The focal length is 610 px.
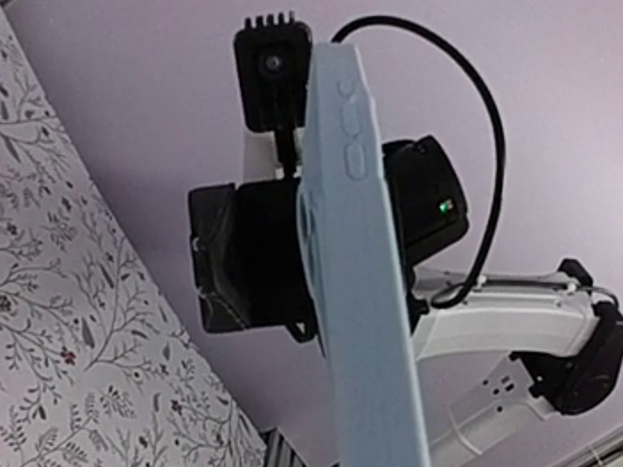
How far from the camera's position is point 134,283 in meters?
0.687

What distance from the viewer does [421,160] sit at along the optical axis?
0.356 metres

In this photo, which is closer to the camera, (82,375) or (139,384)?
(82,375)

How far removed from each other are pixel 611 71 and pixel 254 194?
25.58 inches

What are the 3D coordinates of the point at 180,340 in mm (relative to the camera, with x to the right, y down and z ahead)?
(-161, 127, 719)

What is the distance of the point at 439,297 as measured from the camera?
0.421 meters

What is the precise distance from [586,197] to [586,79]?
163mm

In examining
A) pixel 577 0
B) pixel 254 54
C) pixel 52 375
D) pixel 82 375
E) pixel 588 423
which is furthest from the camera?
pixel 588 423

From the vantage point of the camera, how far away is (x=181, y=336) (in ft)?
2.389

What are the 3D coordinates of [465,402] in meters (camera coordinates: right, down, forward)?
(0.148, 0.164, 0.557)

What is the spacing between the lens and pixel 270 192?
0.282 m

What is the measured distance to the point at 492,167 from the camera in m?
0.752

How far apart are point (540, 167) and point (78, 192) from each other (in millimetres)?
579

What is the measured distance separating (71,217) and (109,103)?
0.648ft

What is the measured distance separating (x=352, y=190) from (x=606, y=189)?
0.770 metres

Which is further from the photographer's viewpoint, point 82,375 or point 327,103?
point 82,375

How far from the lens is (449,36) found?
28.95 inches

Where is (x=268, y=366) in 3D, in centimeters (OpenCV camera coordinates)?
(-6.0, 18.0, 81.1)

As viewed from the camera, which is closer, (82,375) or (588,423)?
(82,375)

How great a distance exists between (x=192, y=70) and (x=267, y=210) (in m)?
0.526

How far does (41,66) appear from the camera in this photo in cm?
75.2

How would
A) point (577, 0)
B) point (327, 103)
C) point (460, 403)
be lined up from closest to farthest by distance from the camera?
point (327, 103) < point (460, 403) < point (577, 0)

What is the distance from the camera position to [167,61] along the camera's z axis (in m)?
0.752
